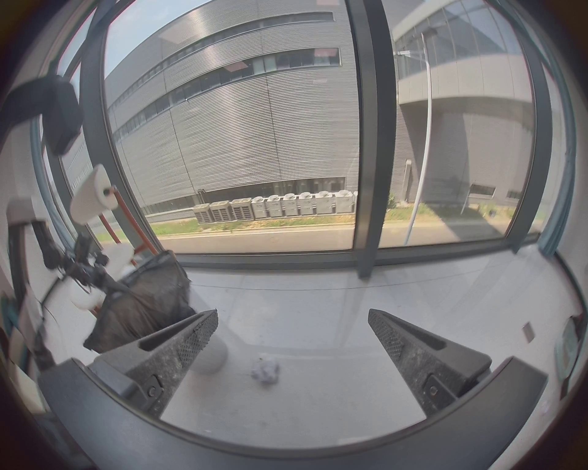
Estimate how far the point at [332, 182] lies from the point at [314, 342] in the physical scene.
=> Looks like 25.9 inches.
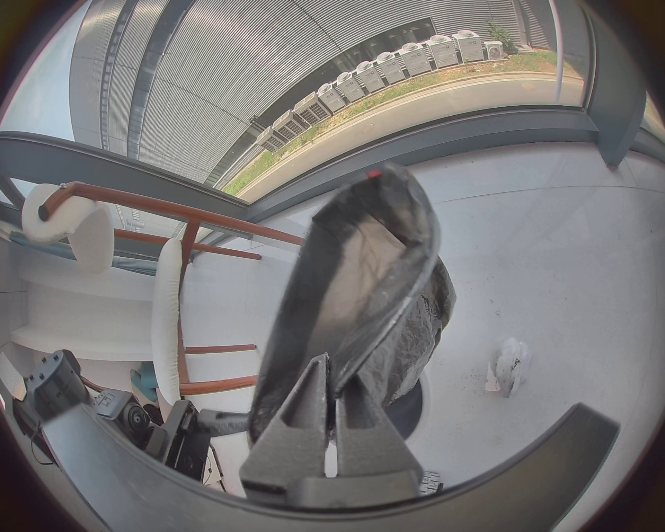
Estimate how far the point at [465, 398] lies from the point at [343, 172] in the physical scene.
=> Looks like 26.7 inches.
